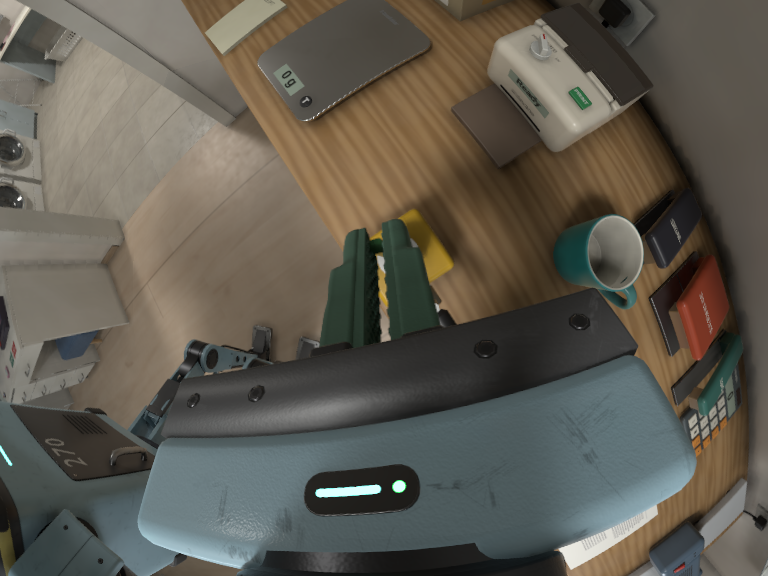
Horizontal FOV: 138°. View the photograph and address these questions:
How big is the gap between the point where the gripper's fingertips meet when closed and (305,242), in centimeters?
119.7

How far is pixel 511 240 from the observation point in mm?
371

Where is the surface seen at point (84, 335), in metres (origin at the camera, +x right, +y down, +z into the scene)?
(-1.647, 0.261, 1.195)

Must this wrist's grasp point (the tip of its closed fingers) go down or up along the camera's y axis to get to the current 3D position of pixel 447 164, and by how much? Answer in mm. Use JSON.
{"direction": "up", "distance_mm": 133}

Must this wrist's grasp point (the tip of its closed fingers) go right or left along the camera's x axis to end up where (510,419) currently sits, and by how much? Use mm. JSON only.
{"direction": "right", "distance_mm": 22}

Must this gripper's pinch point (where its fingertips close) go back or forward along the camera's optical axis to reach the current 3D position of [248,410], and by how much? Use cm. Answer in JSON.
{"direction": "back", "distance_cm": 8.9}

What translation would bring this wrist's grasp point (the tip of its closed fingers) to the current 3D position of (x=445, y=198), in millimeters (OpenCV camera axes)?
(78, -88, 227)

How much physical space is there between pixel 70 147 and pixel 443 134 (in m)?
3.004

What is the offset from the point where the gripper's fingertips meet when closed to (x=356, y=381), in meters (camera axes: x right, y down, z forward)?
(-0.003, 0.040, -0.089)

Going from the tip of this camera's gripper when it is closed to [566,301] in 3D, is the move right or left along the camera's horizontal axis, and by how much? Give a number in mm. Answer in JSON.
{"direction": "right", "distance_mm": 42}

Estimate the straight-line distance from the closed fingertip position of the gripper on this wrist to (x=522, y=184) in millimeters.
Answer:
298

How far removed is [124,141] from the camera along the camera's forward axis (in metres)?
1.409

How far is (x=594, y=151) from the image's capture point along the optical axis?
1.137 feet

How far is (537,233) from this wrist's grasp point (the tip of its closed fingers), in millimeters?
294

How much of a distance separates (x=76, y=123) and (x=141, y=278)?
5.756ft

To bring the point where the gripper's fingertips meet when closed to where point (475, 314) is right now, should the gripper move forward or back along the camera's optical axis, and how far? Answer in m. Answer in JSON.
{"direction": "forward", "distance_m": 0.231}

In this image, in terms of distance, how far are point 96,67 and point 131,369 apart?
8.398ft

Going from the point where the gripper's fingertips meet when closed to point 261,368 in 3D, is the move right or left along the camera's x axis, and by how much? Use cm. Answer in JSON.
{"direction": "left", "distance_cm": 2.7}

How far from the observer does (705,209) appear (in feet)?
1.039

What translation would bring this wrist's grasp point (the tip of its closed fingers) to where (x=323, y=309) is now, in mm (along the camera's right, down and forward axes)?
(-247, 110, 1147)
